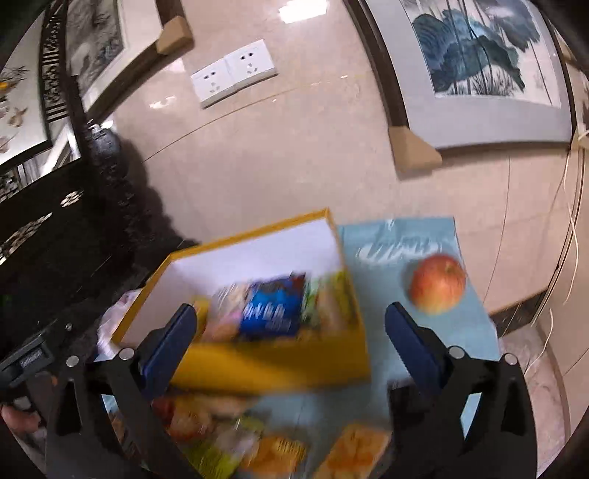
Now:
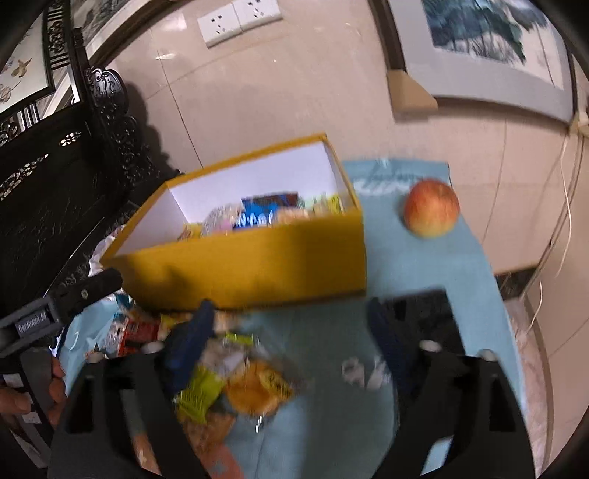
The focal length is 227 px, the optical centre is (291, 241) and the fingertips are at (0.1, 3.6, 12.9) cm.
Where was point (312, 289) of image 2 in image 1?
[320, 380]
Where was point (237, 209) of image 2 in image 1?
[244, 288]
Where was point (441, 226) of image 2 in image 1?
[447, 305]
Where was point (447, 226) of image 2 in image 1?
[452, 303]
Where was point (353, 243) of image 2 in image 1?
[356, 351]
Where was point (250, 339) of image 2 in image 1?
[262, 422]
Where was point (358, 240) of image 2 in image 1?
[359, 352]
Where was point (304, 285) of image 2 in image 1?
[311, 379]
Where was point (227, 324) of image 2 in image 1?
[239, 408]
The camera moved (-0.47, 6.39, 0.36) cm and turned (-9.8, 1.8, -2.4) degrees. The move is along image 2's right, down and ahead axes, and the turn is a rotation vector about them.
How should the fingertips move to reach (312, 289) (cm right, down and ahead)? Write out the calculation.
Match in image 1: (320, 380)
Lens distortion: too large to triangulate
Estimated depth ≈ 22.5 cm
Right of the camera = (x - centre x) · depth / focal length = (312 - 291) · 22.5 / 227 = 2.1 cm
Down from the camera = (y - centre y) · depth / focal length = (289 - 241) · 22.5 / 227 = 4.8 cm
Offset = (right, down, depth) - fingertips = (2.1, 4.8, 22.5) - (0.1, 3.6, 12.9) = (2.0, 1.2, 9.6) cm
Between the fingers? no
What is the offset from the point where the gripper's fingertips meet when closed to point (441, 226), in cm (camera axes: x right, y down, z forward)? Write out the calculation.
Match in image 1: (447, 305)
Lens distortion: too large to triangulate
Estimated depth ≈ 23.6 cm
Right of the camera ≈ 18.6 cm
Down from the camera ≈ -1.9 cm
Offset = (right, down, depth) - fingertips = (18.6, -1.9, 23.6) - (0.1, 3.6, 12.9) = (18.5, -5.5, 10.7) cm
Between the fingers? no
